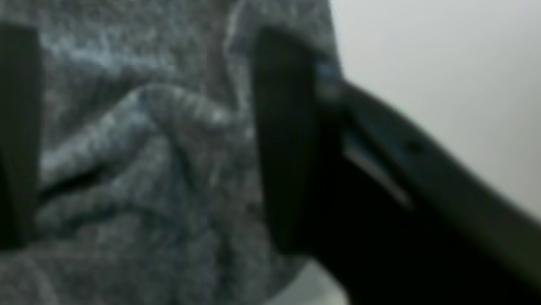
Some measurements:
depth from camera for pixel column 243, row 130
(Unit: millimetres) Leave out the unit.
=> 168
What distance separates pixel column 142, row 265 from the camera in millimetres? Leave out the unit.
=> 158
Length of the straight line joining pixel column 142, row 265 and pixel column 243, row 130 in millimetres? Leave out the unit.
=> 50
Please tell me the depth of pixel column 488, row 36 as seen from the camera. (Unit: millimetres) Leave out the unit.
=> 195
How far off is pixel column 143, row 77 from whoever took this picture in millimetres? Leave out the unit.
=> 162
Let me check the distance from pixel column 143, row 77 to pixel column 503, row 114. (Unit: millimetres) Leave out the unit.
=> 117
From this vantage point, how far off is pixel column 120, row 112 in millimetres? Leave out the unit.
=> 159
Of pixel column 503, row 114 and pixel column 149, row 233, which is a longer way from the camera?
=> pixel column 503, row 114
